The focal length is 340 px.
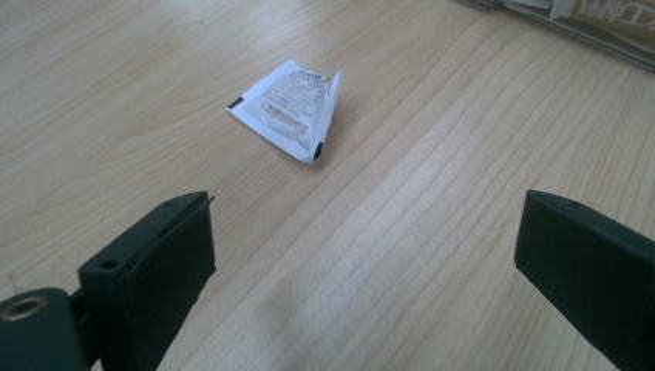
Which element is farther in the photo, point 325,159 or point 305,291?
point 325,159

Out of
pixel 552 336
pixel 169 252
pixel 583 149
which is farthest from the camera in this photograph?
pixel 583 149

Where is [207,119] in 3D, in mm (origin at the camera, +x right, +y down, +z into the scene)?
(-67, -37, 187)

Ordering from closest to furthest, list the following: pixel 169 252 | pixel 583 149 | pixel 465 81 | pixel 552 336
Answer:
pixel 169 252 < pixel 552 336 < pixel 583 149 < pixel 465 81

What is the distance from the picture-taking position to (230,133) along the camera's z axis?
0.593ft

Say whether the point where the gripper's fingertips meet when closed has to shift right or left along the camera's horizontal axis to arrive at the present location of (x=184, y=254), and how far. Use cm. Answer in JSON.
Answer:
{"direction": "left", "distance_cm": 4.2}

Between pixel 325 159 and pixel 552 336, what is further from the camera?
pixel 325 159

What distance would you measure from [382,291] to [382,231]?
2.6 centimetres

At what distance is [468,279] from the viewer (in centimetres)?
13.4

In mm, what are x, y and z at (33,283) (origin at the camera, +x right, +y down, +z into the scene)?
(-133, 44, 150)

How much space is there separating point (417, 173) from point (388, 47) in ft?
0.29

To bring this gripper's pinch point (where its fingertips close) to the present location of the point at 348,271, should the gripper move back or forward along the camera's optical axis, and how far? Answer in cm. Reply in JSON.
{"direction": "forward", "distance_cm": 2.6}

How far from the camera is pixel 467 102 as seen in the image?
0.577 feet

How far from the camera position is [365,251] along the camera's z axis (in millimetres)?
143

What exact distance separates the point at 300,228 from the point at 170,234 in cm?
8.3

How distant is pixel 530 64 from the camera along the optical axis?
185 mm

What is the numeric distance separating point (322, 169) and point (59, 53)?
210 mm

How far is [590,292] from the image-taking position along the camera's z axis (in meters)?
0.07

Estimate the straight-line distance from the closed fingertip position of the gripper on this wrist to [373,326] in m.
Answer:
0.05

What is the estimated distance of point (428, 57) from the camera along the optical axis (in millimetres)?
194

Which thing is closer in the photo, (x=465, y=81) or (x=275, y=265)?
(x=275, y=265)

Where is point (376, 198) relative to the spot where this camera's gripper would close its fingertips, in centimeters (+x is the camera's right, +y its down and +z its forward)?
(1.3, -0.2, 4.1)

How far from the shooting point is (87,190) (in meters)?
0.17

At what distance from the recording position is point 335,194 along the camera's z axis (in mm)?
158

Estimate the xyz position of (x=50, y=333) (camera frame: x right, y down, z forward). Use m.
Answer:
(-0.042, 0.022, 0.050)

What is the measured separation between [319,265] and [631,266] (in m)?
0.10

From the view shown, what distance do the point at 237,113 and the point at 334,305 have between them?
11.5 cm
